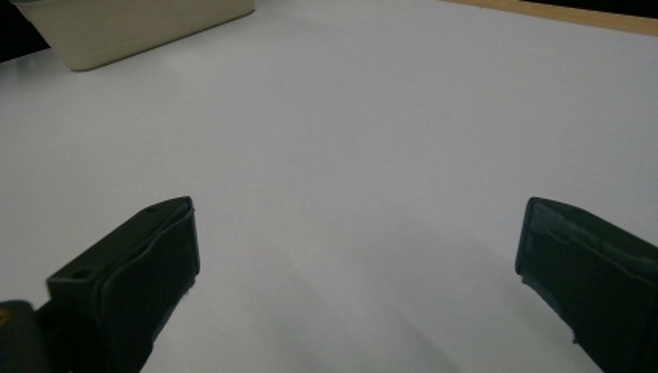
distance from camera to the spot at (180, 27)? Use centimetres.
41.3 cm.
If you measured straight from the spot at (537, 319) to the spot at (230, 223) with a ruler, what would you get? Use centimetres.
14.7 cm.
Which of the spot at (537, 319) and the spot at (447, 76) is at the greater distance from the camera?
The spot at (447, 76).
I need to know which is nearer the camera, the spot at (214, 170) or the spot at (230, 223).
The spot at (230, 223).
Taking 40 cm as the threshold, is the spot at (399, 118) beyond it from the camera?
No.
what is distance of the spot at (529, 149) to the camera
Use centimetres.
19.4 cm.
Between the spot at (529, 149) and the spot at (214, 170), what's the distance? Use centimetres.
19.2 cm.
